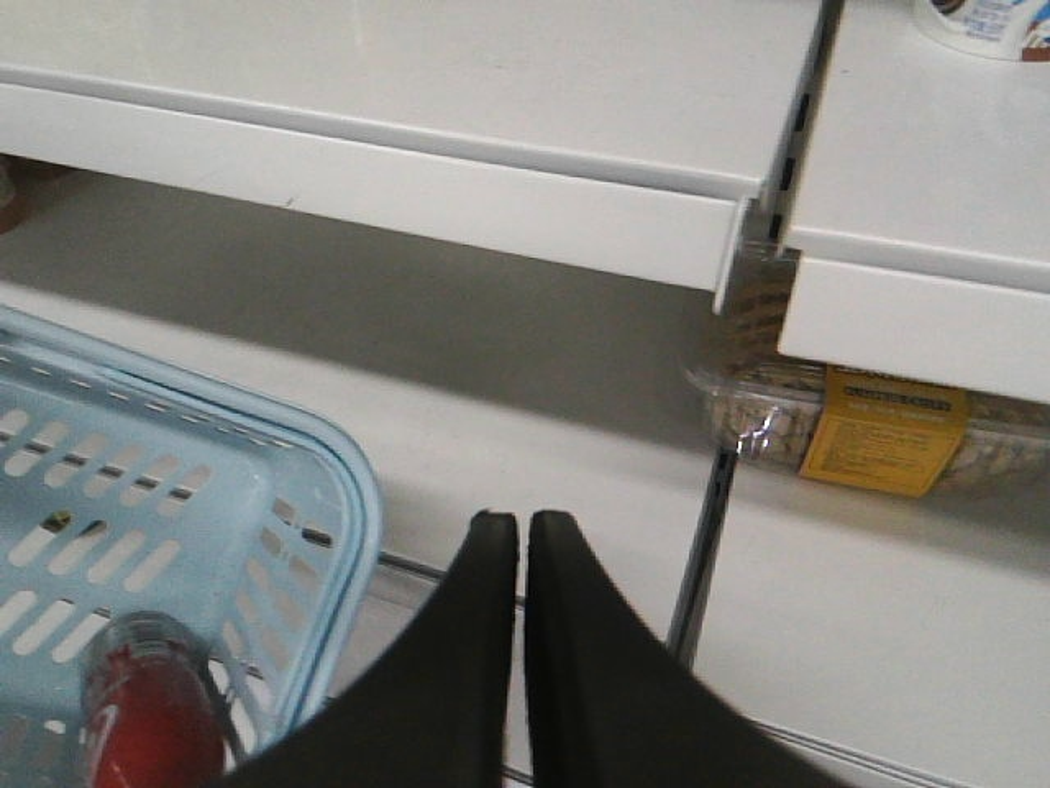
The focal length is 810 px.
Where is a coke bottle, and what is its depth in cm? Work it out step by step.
Pixel: (151, 711)
Opposite edges: (81, 699), (222, 699)
Span in the image = 222 − 81 = 141 px
Physical span ≈ 6.1 cm
Depth = focal length × physical span ÷ span in the image = 810 × 6.1 ÷ 141 = 35.0 cm
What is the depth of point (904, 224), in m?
0.221
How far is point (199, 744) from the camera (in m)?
0.348
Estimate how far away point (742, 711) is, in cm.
42.4
